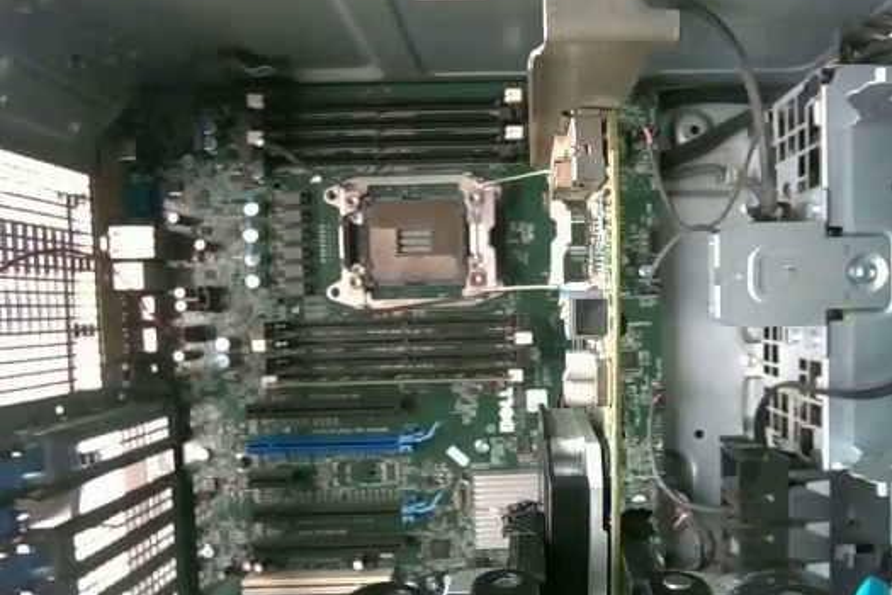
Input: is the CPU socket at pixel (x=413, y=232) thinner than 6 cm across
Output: No.
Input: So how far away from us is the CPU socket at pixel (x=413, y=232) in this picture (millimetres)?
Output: Roughly 387 mm from the viewpoint.
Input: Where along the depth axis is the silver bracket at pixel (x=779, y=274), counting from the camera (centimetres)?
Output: That's 31.5 cm.
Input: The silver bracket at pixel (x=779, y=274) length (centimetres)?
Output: around 8.7 cm
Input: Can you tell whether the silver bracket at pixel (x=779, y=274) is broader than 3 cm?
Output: Yes.
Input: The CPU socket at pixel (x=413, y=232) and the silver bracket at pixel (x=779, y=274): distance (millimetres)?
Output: It's about 202 mm.
